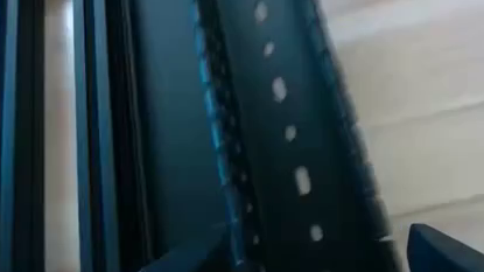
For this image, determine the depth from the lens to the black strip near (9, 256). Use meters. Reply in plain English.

0.205 m or so.

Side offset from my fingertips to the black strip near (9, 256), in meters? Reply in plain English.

About 0.161 m to the left.

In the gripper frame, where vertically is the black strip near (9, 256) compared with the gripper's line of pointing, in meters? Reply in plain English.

That's 0.057 m down, gripper frame.

